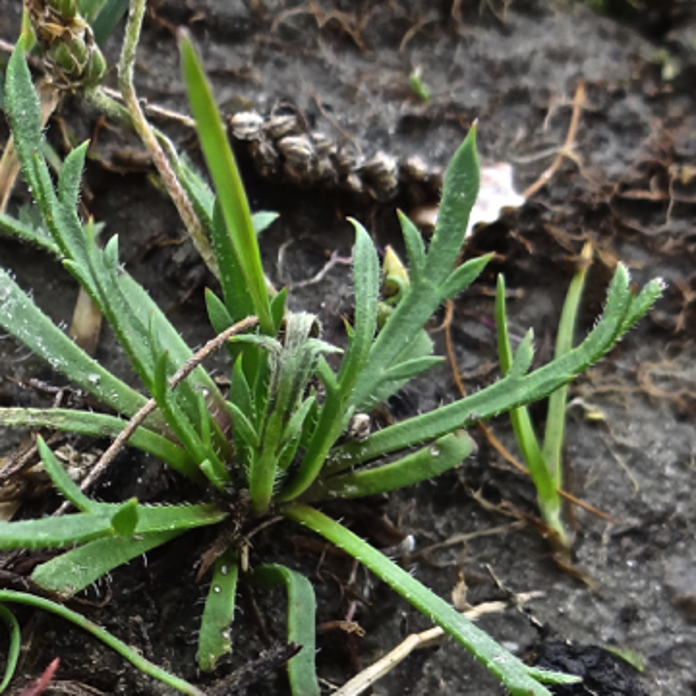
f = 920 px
[request] What's the distance from my viewpoint to the narrow green leaf at <511, 385>? Use millimetres. Tell me briefly.
[reply] It's roughly 101mm from the lens.
[request] Distance from camera to the thin twig at <151, 403>: does it exceed 40mm?
[reply] Yes
[request] The surface at <443, 522> is how far from the camera? Use millimetres. Tell me briefly.
[reply] Approximately 118mm.
[request] what is distance of the small green sprout at <557, 406> to the camera
Use millimetres. Tell me briefly.
[reply] Close to 121mm.
[request] Relative to the camera, is the surface at <592, 584> nearer than the surface at <461, 82>?
[reply] Yes
[request] Does the surface at <459, 12> fall at a range of less than 93mm from the camera?
[reply] No
